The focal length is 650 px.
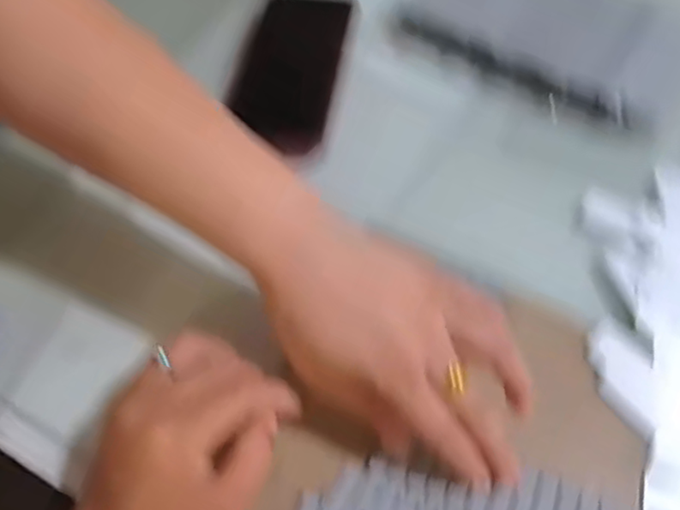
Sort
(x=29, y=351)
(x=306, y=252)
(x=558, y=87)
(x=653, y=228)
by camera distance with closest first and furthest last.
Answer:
(x=306, y=252), (x=29, y=351), (x=653, y=228), (x=558, y=87)

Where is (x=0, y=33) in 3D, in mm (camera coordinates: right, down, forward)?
(-154, -100, 301)

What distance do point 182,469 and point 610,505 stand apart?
0.22 meters

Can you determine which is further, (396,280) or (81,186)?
(81,186)

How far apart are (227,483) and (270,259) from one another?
10.5 cm

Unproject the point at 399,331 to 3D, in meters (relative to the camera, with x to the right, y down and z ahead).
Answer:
(0.028, 0.036, 0.300)

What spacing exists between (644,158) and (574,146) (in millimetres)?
48

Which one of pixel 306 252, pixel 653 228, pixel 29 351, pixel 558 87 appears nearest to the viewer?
pixel 306 252

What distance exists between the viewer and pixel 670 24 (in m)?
0.52

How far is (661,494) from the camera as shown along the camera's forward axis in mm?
335

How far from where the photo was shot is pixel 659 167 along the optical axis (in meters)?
0.44

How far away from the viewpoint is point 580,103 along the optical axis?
471mm

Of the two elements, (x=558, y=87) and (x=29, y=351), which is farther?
(x=558, y=87)

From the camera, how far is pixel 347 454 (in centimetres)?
34.0

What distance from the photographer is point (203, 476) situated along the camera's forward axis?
0.937ft

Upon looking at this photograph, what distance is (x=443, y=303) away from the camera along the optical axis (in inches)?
12.48

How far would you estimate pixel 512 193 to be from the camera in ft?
1.50

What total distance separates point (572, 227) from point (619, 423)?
0.14 metres

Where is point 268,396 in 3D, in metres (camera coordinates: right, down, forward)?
(-0.034, 0.070, 0.317)

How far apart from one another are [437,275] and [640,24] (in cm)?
31.7

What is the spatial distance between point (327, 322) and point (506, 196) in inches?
8.48

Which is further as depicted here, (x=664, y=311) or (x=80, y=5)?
(x=664, y=311)

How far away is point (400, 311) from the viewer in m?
0.30
